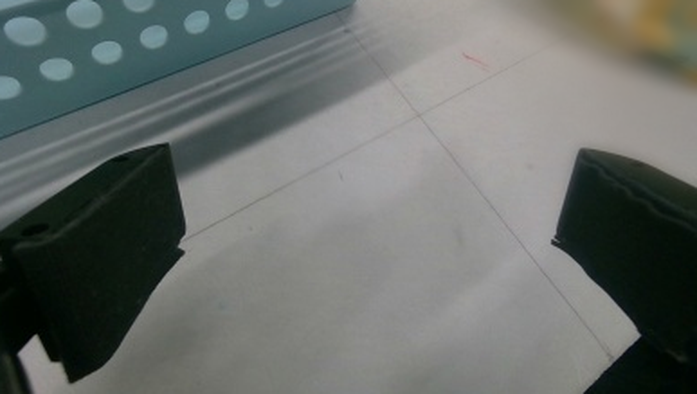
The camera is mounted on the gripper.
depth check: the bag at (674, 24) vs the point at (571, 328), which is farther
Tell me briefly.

The more distant is the bag at (674, 24).

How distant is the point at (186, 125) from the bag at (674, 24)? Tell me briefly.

Roughly 21.8cm in a straight line.

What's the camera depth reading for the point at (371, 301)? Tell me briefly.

12.6cm.

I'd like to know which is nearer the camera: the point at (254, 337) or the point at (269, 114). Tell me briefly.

The point at (254, 337) is nearer.

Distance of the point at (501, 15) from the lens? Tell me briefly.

Around 18.7cm.

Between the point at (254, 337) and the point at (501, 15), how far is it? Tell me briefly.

Just about 17.9cm.

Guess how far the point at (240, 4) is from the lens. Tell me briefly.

About 13.5cm.

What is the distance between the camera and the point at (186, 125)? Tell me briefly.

14.1cm or so.

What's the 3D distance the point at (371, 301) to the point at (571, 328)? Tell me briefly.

It comes to 6.9cm.

